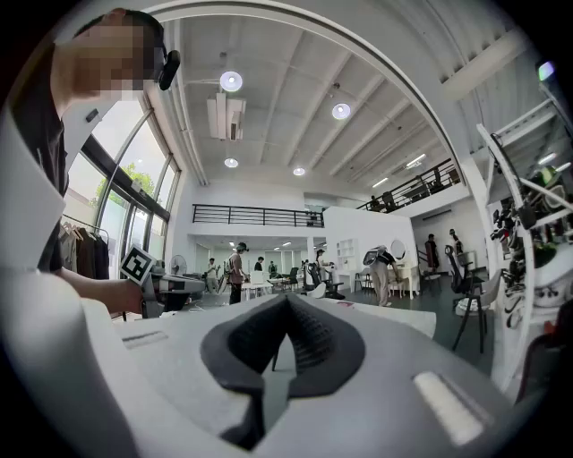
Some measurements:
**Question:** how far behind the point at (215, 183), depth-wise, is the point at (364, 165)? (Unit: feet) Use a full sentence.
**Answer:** The depth of the point at (364, 165) exceeds that of the point at (215, 183) by 3.1 feet.

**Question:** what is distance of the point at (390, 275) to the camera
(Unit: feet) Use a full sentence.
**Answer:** Along the camera's viewing axis, the point at (390, 275) is 10.4 feet out.

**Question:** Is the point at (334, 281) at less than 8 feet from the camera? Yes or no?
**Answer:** no

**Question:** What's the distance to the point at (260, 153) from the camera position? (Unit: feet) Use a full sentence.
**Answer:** Along the camera's viewing axis, the point at (260, 153) is 19.2 feet out.

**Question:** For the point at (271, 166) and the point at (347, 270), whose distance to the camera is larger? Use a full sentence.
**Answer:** Between the point at (347, 270) and the point at (271, 166), the one that lies farther from the camera is the point at (271, 166).

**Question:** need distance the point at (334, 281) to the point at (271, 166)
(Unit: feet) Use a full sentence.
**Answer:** The 3D distance between the point at (334, 281) and the point at (271, 166) comes to 20.9 feet.

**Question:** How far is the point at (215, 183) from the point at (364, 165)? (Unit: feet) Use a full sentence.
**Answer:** Measured in 3D, the distance from the point at (215, 183) to the point at (364, 165) is 26.3 feet.

